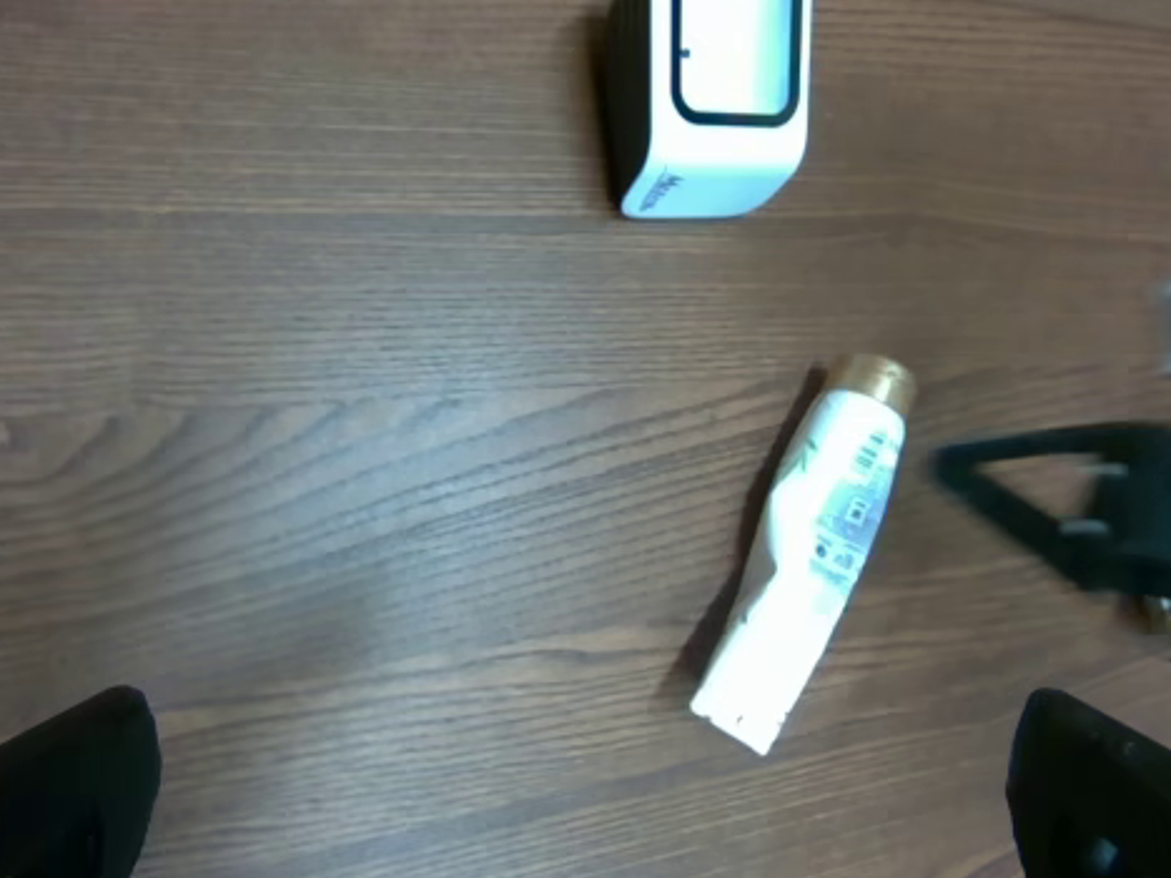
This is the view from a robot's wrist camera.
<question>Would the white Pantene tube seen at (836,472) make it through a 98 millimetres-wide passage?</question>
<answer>Yes</answer>
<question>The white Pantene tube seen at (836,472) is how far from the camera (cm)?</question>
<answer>Measured from the camera, the white Pantene tube seen at (836,472) is 41.8 centimetres away.</answer>
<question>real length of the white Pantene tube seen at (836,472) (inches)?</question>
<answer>The longest side of the white Pantene tube seen at (836,472) is approximately 8.5 inches.</answer>
